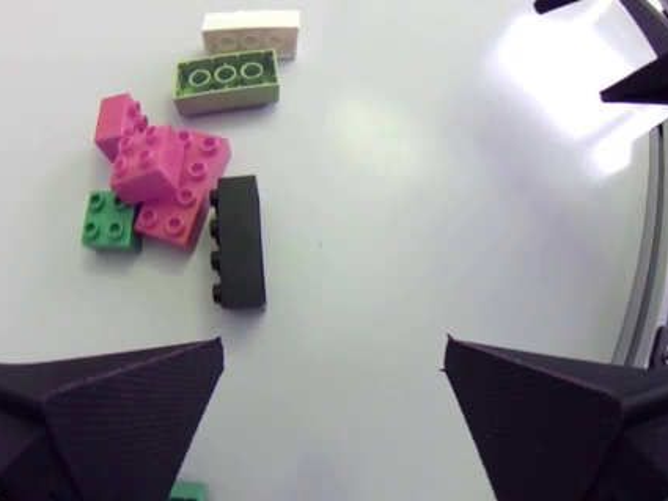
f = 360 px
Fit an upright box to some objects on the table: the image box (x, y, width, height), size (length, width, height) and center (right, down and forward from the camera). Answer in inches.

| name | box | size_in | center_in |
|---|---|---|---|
| green toy brick | [174, 50, 106, 66] | [2.5, 1.7, 0.9] | [-2.6, -4.0, 7.8] |

